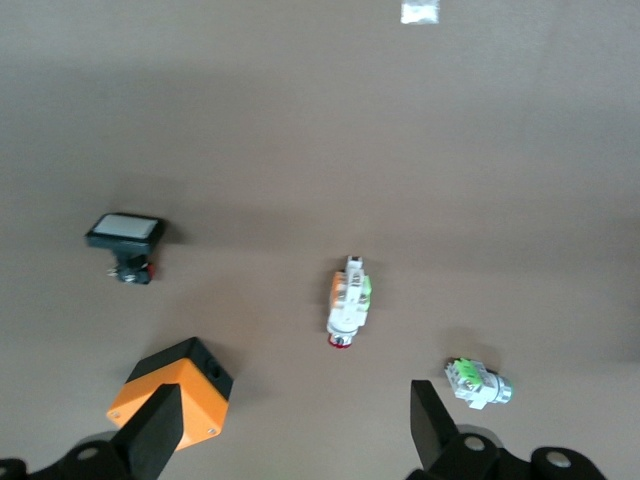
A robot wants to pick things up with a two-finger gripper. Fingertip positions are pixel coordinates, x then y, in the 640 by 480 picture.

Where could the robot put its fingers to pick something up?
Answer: [[90, 200], [169, 257]]

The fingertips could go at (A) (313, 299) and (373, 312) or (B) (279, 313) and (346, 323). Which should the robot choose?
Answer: A

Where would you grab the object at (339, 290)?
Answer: [[317, 295], [373, 302]]

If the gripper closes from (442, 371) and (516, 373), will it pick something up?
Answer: Yes

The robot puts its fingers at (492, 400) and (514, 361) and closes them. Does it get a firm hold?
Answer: Yes

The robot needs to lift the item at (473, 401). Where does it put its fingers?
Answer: [[440, 373], [515, 381]]

